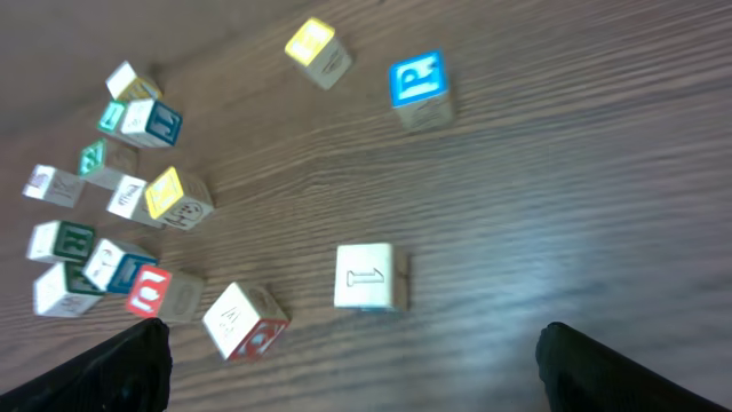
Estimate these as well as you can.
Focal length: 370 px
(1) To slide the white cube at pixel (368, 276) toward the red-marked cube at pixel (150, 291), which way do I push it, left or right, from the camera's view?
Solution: left
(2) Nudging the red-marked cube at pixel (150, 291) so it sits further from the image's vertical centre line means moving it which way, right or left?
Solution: left
